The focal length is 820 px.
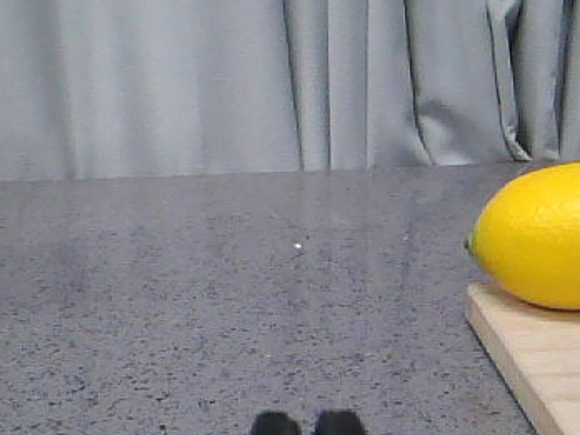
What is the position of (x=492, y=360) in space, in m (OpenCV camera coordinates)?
(0.091, 0.064, 0.366)

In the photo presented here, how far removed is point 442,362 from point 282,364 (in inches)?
2.86

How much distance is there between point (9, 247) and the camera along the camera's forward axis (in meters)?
0.542

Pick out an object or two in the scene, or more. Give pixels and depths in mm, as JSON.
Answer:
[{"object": "speckled counter", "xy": [105, 337], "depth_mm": 406}, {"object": "lemon", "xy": [575, 237], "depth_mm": 342}]

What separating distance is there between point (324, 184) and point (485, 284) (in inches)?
11.18

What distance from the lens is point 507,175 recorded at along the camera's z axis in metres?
0.688

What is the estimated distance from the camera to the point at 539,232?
349 mm

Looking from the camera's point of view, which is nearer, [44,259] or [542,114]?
[44,259]

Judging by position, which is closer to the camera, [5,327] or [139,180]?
[5,327]

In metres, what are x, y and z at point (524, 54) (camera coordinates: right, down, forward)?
(0.199, -0.138, 0.698)

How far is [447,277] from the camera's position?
0.470 meters

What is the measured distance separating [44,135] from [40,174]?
3.3 centimetres

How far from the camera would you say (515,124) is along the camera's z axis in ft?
2.357

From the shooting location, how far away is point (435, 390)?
0.344 metres

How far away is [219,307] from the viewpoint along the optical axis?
438 millimetres

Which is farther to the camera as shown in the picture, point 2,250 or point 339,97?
point 339,97

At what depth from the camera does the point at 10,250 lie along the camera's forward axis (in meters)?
0.535

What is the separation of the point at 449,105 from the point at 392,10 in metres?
0.097
